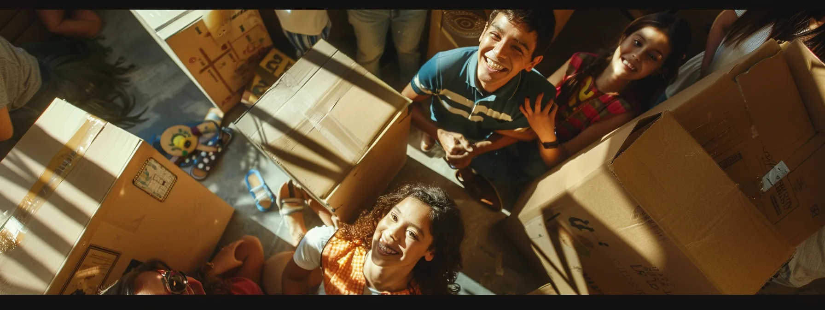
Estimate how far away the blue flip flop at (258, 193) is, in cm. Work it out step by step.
Opposite edges: (249, 169), (270, 210)
Real span ≈ 24.7 cm
Apparent span = √((270 - 249)² + (210 - 169)²) = 46 px
Focal length ≈ 360 px
Depth = focal length × real span / apparent span = 360 × 24.7 / 46 = 193.3 cm
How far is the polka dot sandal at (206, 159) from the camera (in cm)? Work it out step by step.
Opposite edges: (188, 174), (233, 131)
Real span ≈ 34.6 cm
Apparent span = √((233 - 188)² + (174 - 131)²) = 62 px
Depth = focal length × real span / apparent span = 360 × 34.6 / 62 = 200.9 cm
